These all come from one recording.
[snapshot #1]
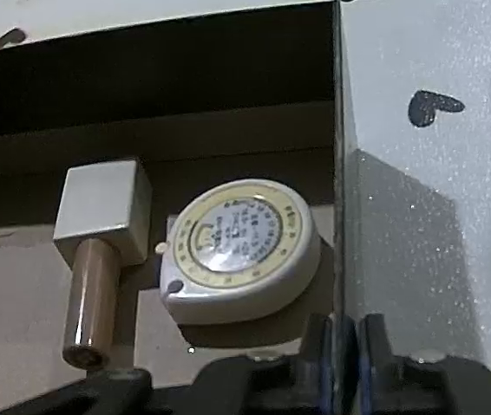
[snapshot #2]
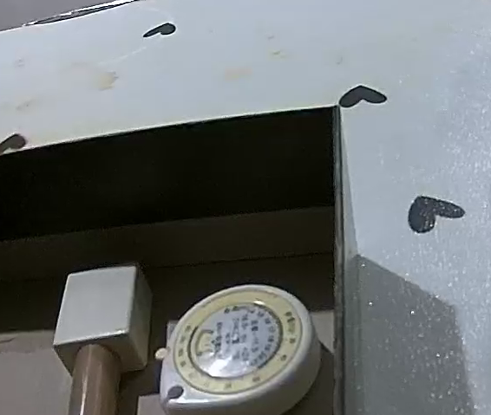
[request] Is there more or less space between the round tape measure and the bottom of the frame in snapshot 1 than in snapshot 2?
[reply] more
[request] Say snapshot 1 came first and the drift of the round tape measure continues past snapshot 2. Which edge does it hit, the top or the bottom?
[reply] the bottom
